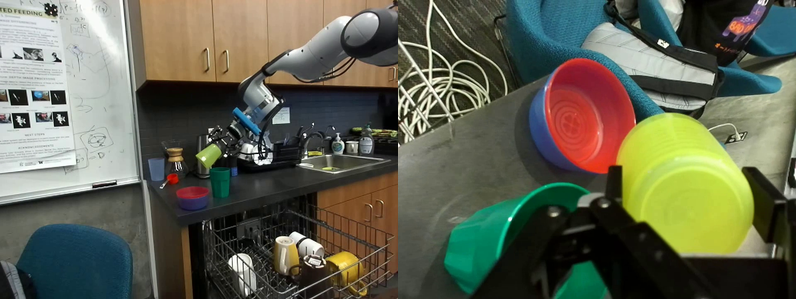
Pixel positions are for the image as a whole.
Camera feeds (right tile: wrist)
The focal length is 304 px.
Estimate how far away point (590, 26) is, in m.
1.06
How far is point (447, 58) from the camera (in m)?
1.09
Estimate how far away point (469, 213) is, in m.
0.25
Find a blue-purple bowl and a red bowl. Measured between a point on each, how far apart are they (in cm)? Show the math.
Blue-purple bowl: pixel (540, 125), depth ≈ 27.6 cm
Red bowl: pixel (590, 116), depth ≈ 35.7 cm
Offset in the image plane ≈ 3.9 cm
Depth offset = 35.7 - 27.6 = 8.1 cm
Distance = √(offset in the image plane² + depth offset²) = √(3.9² + 8.1²) = 9.0 cm
